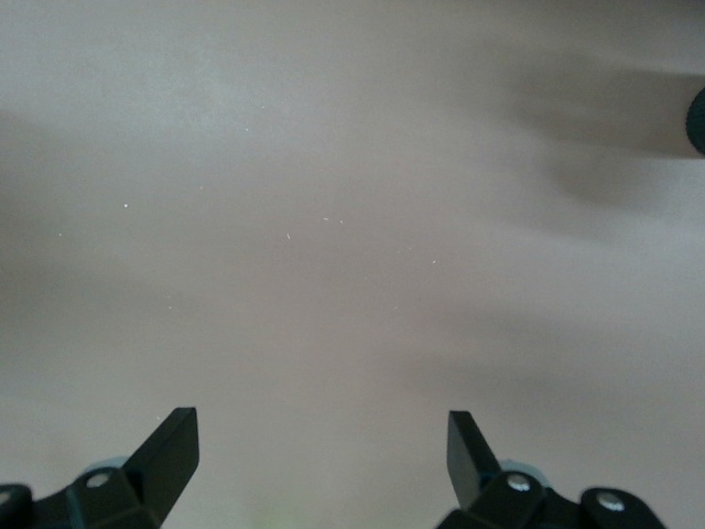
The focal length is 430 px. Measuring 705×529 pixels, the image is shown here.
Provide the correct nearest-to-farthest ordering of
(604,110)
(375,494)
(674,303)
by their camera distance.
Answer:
(604,110) → (674,303) → (375,494)

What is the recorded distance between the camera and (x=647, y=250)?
0.54 meters

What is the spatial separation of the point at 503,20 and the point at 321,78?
0.23m

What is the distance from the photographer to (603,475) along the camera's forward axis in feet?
1.98

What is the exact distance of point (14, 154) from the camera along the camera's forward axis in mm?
555

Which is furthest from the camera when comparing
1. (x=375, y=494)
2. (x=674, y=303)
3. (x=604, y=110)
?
(x=375, y=494)

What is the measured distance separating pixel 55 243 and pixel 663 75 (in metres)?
0.80

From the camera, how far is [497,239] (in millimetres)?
549

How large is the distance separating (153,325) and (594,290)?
598mm

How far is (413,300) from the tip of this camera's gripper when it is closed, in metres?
0.41

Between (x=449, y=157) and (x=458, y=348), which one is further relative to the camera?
(x=458, y=348)

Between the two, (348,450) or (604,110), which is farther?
(348,450)

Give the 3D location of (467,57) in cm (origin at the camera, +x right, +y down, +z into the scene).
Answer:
(13.5, -25.1, 51.0)

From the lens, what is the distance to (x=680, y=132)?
51.5cm

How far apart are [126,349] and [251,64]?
0.42 meters

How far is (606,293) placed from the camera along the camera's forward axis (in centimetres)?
55.6

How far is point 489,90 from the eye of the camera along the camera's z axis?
51.6 centimetres

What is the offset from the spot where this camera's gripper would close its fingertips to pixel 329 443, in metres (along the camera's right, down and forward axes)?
(-0.026, 0.196, 0.450)

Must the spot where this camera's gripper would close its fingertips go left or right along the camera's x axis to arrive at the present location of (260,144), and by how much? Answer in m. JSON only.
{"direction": "left", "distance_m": 0.109}

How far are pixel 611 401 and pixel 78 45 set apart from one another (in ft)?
2.75

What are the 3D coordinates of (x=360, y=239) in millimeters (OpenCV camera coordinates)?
(7, -35, 556)

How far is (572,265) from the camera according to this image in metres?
0.55

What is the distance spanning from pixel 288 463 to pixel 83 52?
61.4 centimetres

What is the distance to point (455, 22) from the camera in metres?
0.50

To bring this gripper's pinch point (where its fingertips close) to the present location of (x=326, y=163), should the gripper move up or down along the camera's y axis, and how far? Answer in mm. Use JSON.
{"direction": "up", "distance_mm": 190}

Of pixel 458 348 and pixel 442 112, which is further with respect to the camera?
pixel 458 348

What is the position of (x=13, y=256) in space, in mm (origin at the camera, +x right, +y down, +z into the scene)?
(-470, -14, 581)
